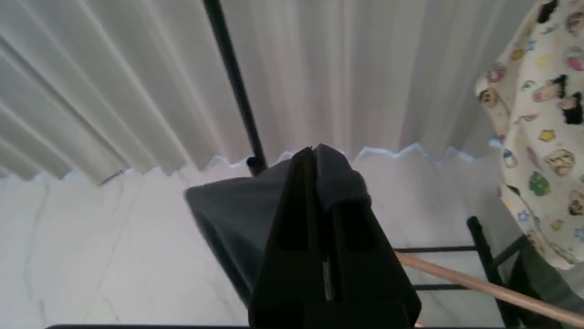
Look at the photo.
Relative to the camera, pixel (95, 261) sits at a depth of 136.5 centimeters.
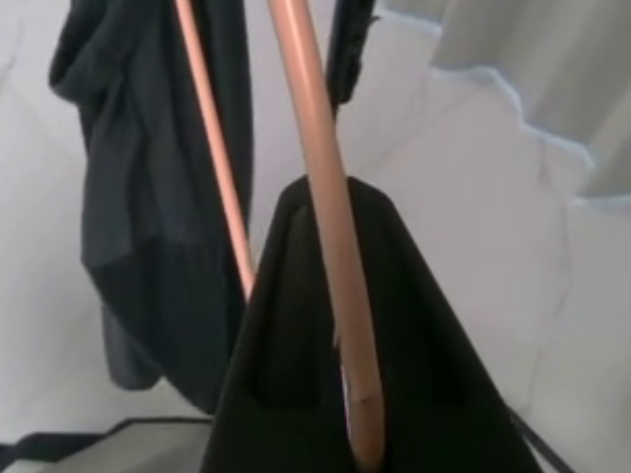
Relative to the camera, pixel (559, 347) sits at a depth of 124.2 centimeters.
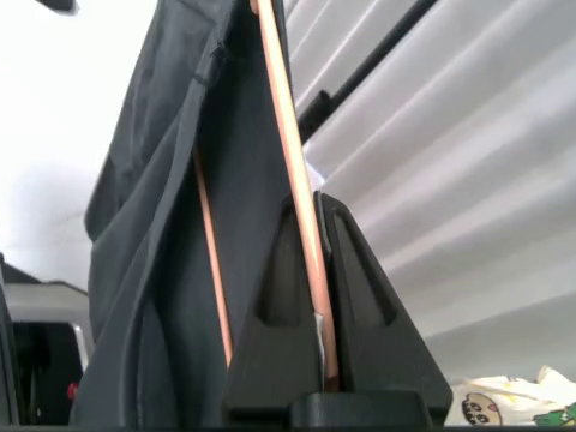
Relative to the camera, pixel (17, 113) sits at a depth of 116.4 centimeters.
